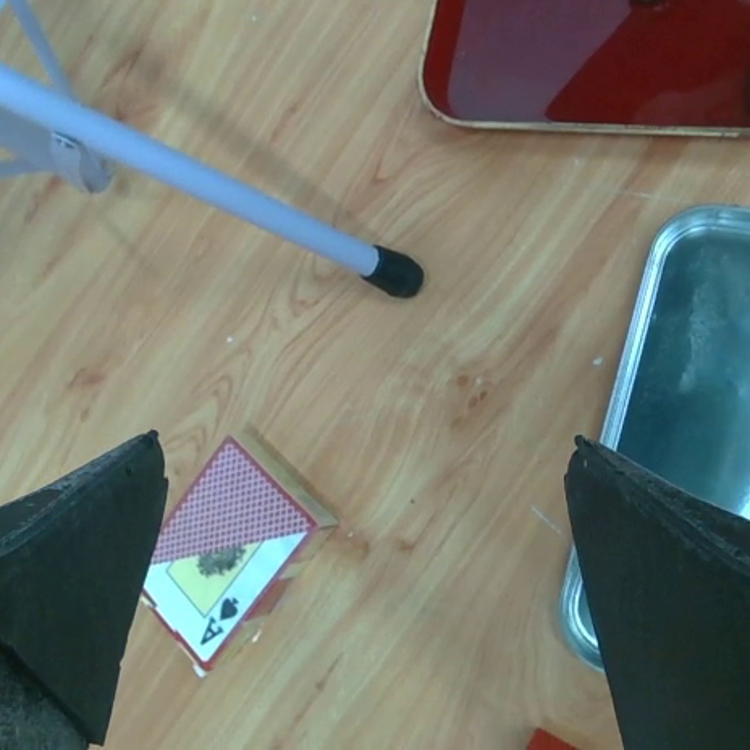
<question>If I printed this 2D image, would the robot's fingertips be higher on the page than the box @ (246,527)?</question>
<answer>Yes.</answer>
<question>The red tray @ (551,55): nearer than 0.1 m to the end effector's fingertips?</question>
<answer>no</answer>
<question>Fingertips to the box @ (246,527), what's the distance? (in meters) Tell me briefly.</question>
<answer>It's 0.190 m.</answer>
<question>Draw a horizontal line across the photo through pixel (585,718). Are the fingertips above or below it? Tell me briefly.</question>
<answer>In the photo, the fingertips are above pixel (585,718).</answer>
